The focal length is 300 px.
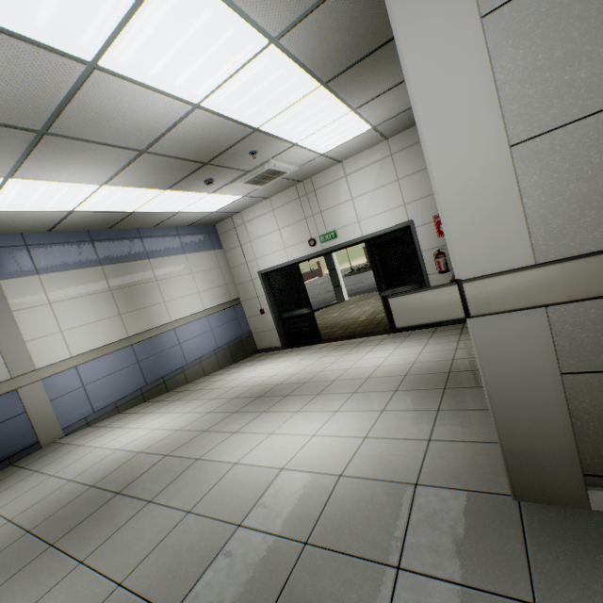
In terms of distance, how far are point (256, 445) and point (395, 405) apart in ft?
4.53

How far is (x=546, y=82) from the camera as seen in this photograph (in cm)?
110

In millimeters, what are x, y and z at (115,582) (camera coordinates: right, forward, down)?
(-1082, 1753, 1635)

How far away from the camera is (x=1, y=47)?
1.90m

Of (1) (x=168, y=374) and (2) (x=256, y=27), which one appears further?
(1) (x=168, y=374)

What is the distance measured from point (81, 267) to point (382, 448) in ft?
19.4

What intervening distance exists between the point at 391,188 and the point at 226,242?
465 cm

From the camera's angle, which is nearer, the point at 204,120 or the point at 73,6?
the point at 73,6

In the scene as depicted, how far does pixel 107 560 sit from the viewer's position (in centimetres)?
194

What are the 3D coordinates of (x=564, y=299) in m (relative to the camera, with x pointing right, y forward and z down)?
(1.04, 1.19, -0.01)

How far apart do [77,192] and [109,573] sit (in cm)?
430

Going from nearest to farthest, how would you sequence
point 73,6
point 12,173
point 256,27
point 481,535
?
point 481,535
point 73,6
point 256,27
point 12,173

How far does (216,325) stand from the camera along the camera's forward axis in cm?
785

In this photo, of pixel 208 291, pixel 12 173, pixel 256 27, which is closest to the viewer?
pixel 256 27

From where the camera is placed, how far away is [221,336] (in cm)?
793

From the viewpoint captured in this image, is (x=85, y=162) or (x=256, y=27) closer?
(x=256, y=27)

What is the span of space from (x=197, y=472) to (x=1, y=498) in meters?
2.55

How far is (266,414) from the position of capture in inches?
141

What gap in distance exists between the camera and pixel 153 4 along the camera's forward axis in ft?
6.31

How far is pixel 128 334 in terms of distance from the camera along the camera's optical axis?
19.6 ft

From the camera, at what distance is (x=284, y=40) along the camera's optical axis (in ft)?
8.41

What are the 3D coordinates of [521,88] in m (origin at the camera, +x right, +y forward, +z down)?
(0.83, 1.14, -0.81)

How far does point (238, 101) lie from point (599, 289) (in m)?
3.43
